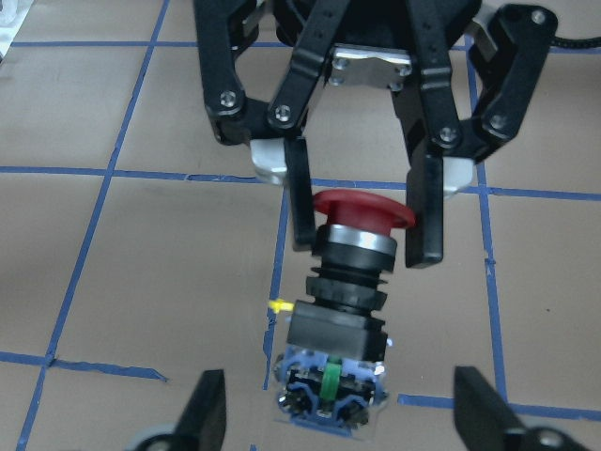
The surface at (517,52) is 13.7 inches above the tabletop.
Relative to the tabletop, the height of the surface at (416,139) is 13.2 inches.
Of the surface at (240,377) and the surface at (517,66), the surface at (240,377) is lower.
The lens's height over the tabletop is 18.7 inches.
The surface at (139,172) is 0.0 inches above the tabletop.
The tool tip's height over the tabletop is 12.0 inches.
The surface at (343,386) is 12.5 inches above the tabletop.
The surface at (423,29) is 14.1 inches above the tabletop.
